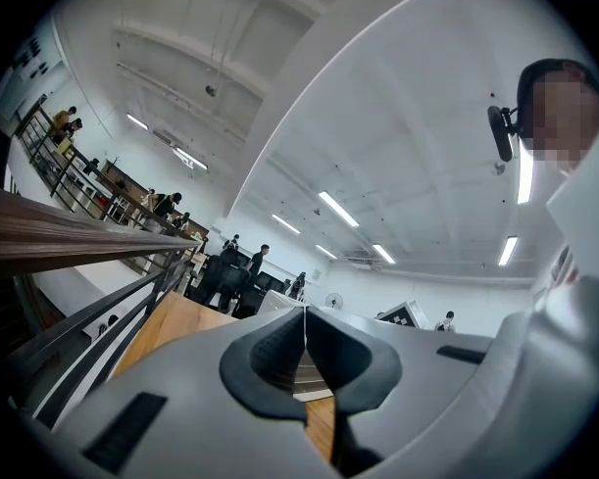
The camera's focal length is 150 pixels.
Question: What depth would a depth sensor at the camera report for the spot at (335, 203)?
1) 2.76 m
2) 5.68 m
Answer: 1

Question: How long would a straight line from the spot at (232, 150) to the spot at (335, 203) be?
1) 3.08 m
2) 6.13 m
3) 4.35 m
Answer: 1

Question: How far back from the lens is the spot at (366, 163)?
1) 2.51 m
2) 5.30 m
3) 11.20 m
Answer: 1

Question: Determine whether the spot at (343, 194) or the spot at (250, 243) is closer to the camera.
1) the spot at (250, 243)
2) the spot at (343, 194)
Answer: 2

